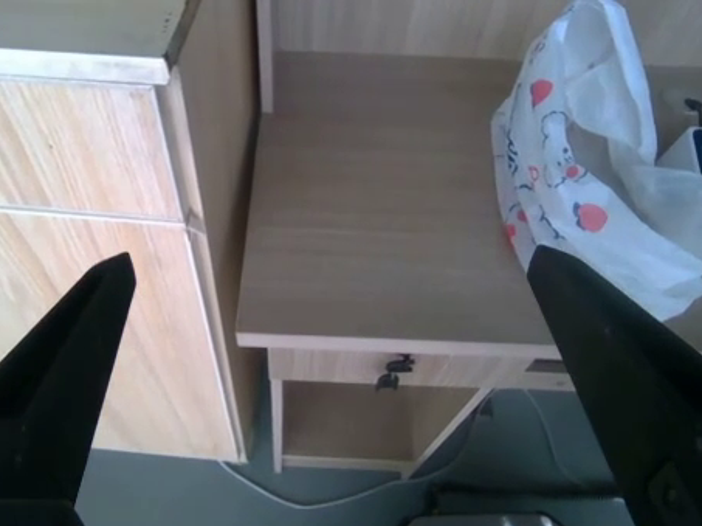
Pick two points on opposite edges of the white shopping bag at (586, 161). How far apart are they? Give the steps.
Actual span ≈ 27.8 cm
Edges: (528, 55), (670, 315)
Span in the image = √((670 - 528)² + (315 - 55)²) = 296 px
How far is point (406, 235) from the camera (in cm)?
56.8
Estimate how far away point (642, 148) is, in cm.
57.9
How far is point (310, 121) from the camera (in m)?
0.668
